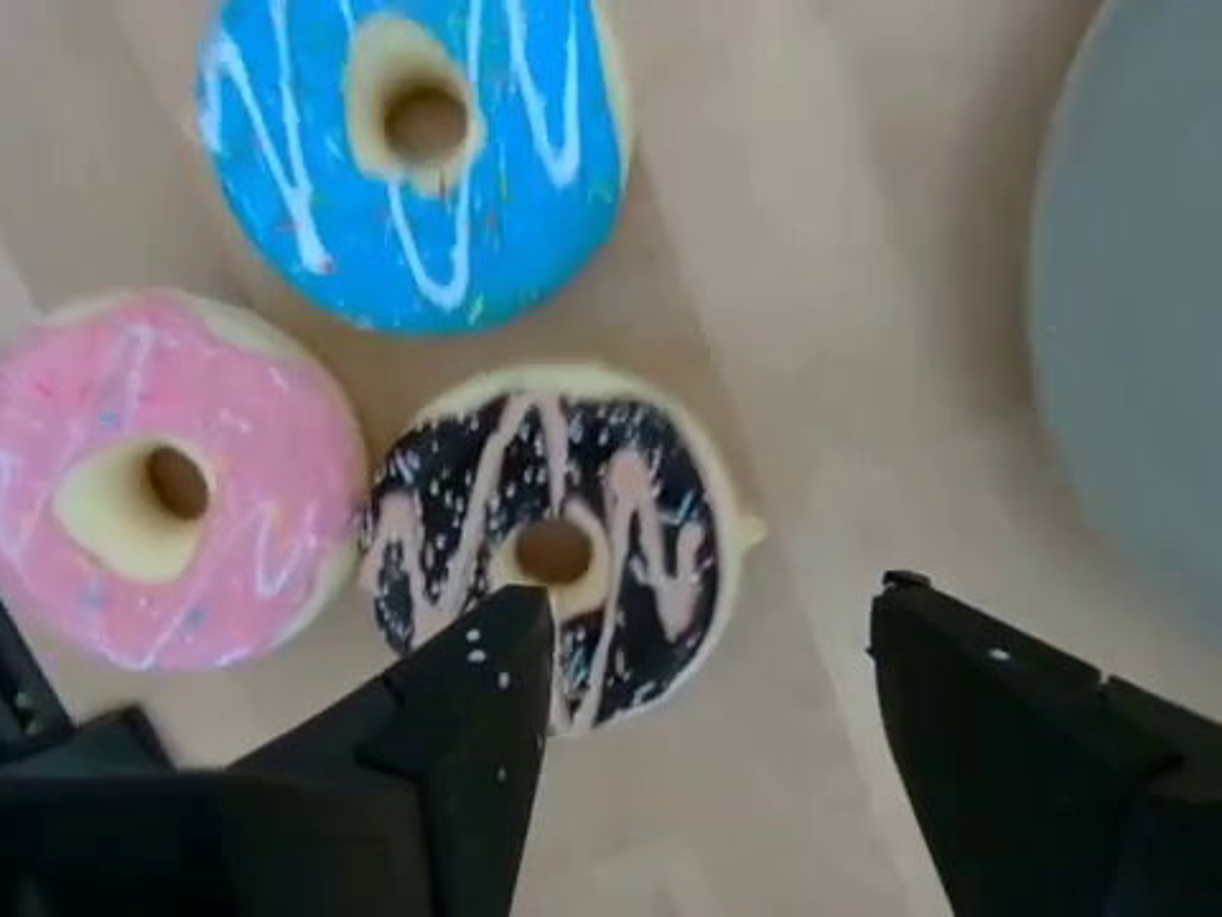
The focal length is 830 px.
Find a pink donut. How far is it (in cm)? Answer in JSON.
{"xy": [151, 373], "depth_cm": 16.3}
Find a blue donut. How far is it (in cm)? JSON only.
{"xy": [421, 255], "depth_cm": 15.8}
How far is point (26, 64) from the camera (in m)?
0.180
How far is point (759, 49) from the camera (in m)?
0.180
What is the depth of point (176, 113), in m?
0.182
